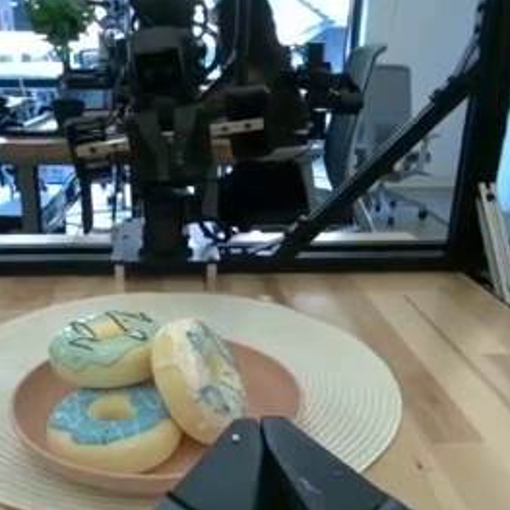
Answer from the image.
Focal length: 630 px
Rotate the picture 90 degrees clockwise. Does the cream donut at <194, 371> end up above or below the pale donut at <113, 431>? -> below
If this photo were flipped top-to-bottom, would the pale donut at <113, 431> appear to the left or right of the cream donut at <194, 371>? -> left
